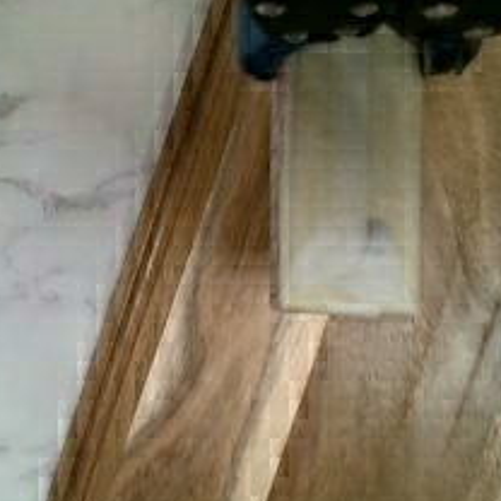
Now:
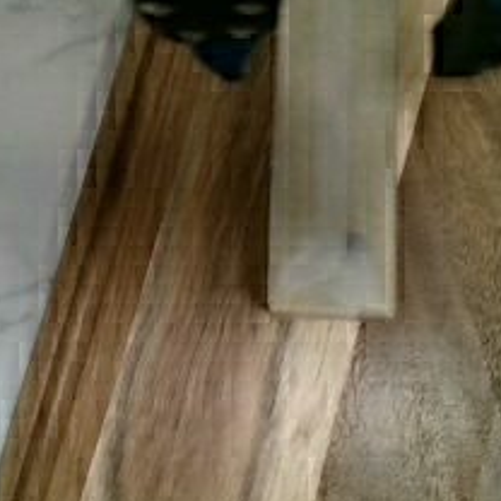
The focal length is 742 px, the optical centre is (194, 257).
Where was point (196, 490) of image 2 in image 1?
[248, 310]
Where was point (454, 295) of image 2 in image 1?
[437, 184]
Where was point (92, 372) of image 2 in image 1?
[181, 228]
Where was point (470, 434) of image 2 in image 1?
[440, 281]
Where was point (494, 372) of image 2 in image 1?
[461, 239]
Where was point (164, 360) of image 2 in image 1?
[231, 221]
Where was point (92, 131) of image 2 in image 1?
[187, 58]
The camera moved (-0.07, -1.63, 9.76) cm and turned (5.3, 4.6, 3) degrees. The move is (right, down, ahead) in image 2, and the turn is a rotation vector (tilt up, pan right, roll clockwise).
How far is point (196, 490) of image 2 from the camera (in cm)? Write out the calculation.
In image 1: (248, 310)
Lens distortion: small
Corrected for the turn = (248, 310) rotated by (-5.3, -4.6, -3) degrees = (193, 378)
Shift in y = 378 - 490 = -112 px
Pixels from centre = 378 - 257 = 121 px
Depth = (focal length × move down - pixels from centre × move ahead) / shift = (742 × (-1.63) - 121 × 9.76) / (-112) = (-1209.46 - 1180.96) / (-112) = -2390.42 / (-112) = 21.3 cm
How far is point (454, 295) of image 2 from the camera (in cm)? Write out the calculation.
In image 1: (437, 184)
Lens distortion: small
Corrected for the turn = (437, 184) rotated by (-5.3, -4.6, -3) degrees = (369, 243)
Shift in x = 369 - 454 = -85 px
Pixels from centre = 369 - 194 = 175 px
Depth = (focal length × move right - pixels from centre × move ahead) / shift = (742 × (-0.07) - 175 × 9.76) / (-85) = (-51.94 - 1708) / (-85) = -1759.94 / (-85) = 20.7 cm
